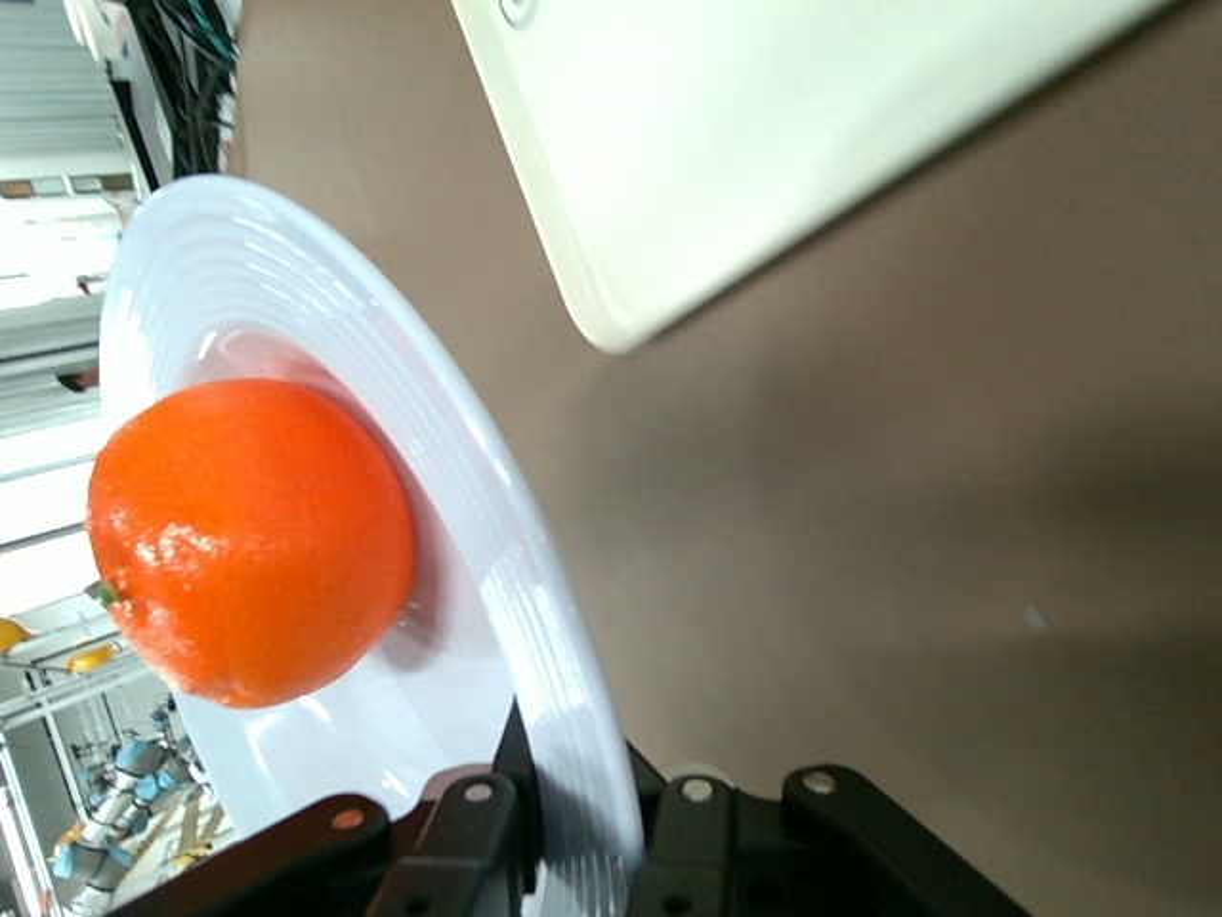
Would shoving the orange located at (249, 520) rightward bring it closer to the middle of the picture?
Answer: yes
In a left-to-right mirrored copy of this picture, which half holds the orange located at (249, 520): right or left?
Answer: right
